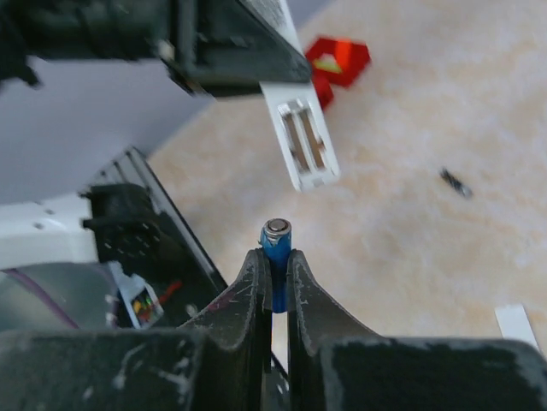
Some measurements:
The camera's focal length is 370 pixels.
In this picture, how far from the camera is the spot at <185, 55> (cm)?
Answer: 23.8 centimetres or so.
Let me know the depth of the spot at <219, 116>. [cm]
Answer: Maybe 66.2 centimetres.
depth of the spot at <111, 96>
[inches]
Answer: Depth: 25.6 inches.
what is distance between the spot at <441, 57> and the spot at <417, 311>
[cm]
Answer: 36.5 centimetres
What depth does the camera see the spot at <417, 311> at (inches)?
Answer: The camera is 14.1 inches from the spot at <417, 311>.
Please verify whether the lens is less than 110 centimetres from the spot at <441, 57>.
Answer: yes
